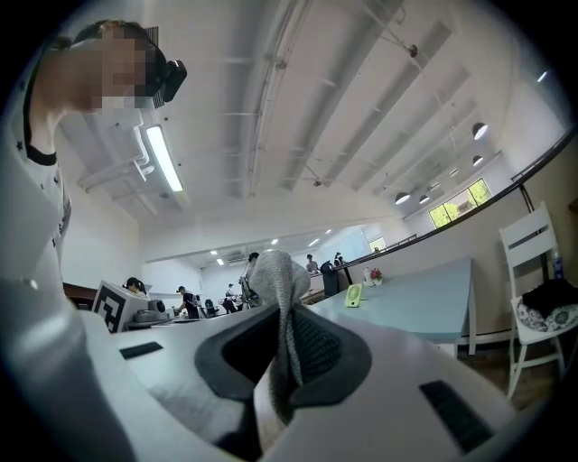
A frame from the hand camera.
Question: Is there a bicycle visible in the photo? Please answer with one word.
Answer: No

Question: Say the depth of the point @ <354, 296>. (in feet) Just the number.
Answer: 2.7

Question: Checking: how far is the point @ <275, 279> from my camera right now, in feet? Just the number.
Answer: 0.4

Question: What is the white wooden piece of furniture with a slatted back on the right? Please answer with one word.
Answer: Chair

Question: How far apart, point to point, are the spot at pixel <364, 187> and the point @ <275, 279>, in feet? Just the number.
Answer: 19.2

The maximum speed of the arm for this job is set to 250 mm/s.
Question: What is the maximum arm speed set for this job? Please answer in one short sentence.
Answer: The maximum arm speed is set to 250 mm/s.

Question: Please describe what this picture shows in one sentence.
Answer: A gripper holds a grey cloth in a bright, white-ceilinged room with a light blue table, a white chair and several people.

